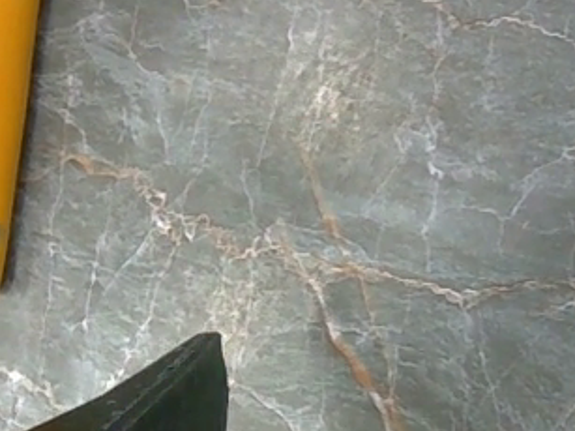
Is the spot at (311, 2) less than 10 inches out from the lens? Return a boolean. true
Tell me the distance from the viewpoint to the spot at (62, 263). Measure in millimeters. The camera is 198 millimeters from the spot at (62, 263).
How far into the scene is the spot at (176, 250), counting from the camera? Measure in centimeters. The depth is 18.8 centimeters.
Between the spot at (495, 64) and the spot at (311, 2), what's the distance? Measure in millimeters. It's about 42 millimeters.
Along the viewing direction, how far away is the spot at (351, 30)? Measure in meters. Looks like 0.173 meters.
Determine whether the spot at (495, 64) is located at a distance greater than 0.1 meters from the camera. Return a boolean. true
